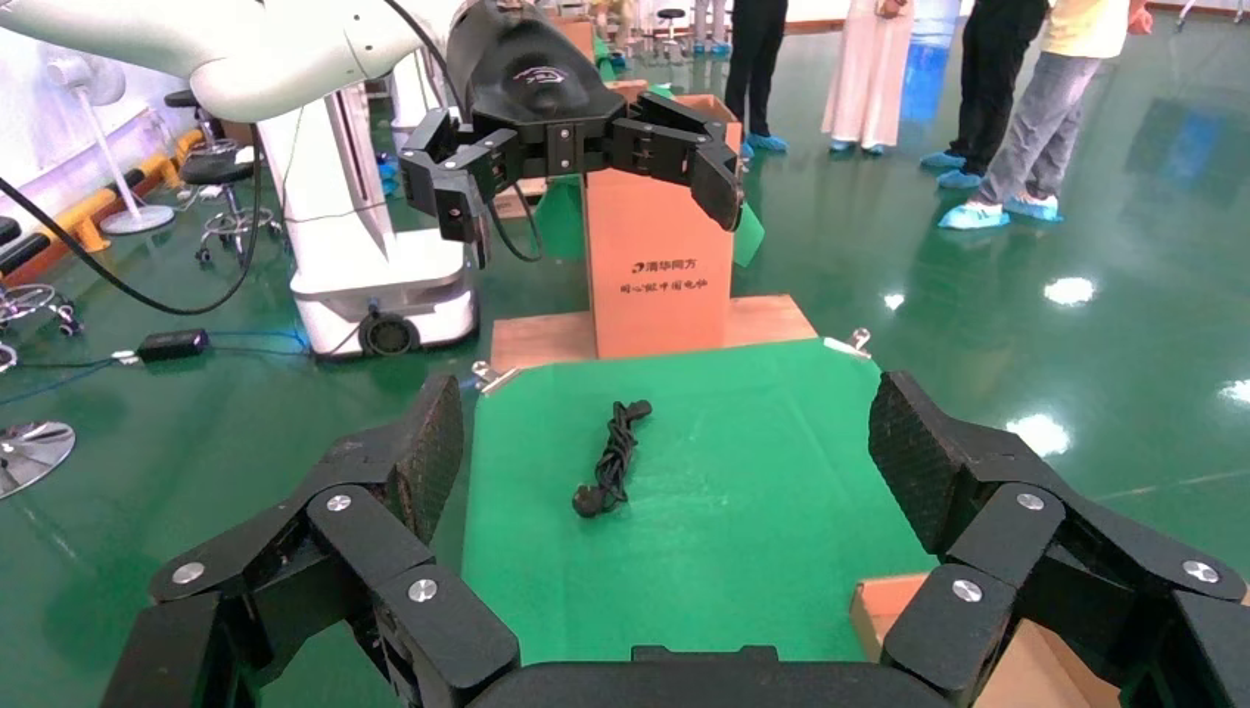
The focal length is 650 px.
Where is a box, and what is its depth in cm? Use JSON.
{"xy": [658, 244], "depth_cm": 182.0}
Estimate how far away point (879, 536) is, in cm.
71.0
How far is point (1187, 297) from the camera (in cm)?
254.7
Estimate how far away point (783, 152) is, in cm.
421.9
